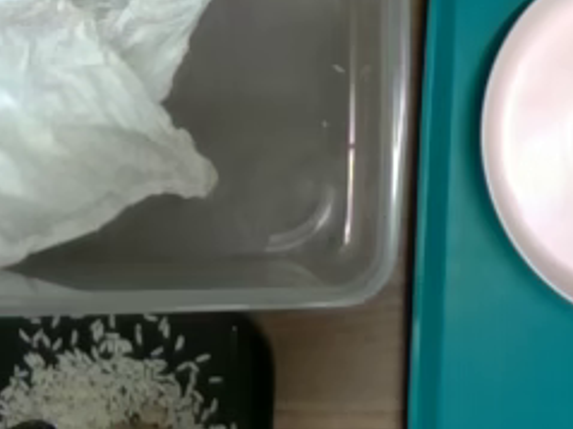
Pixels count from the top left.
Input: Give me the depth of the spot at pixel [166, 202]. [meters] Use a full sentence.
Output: The spot at pixel [166, 202] sits 0.383 m from the camera.
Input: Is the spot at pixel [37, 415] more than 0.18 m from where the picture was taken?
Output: Yep
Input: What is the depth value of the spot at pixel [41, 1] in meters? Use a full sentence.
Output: The distance between the lens and the spot at pixel [41, 1] is 0.347 m.
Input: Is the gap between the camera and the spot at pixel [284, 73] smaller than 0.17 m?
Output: Nope
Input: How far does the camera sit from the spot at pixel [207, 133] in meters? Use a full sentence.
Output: The spot at pixel [207, 133] lies at roughly 0.382 m from the camera.
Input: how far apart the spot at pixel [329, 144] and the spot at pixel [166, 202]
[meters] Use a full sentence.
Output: Measured in 3D, the distance from the spot at pixel [329, 144] to the spot at pixel [166, 202] is 0.081 m.
